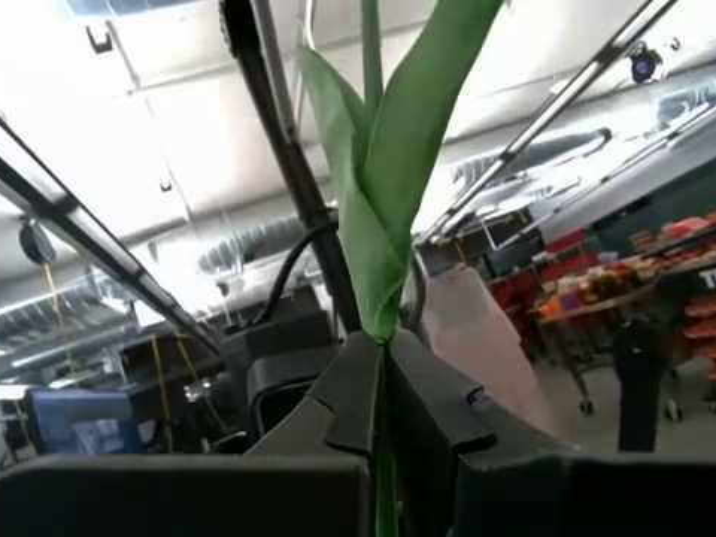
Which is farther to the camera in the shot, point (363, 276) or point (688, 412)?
point (688, 412)

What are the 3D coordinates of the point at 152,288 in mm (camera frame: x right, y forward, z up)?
(-1420, 3296, -140)

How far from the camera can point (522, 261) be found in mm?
5400

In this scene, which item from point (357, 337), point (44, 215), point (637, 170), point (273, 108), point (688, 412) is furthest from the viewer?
point (637, 170)

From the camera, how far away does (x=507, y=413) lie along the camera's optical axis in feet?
0.22

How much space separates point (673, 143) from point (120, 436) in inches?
225.99

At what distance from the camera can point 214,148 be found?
11.049 feet

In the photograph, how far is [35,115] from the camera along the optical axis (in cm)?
249.3

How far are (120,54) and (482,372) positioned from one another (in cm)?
325.8

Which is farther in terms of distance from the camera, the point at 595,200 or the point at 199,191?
the point at 595,200

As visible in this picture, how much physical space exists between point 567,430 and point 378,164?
4492mm

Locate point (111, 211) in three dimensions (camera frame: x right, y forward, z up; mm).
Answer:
(-1821, 3501, 423)

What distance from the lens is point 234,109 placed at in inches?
122.82

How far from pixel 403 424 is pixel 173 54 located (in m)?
2.91

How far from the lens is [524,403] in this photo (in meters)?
3.63

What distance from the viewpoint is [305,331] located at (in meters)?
0.27

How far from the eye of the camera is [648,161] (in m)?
5.20
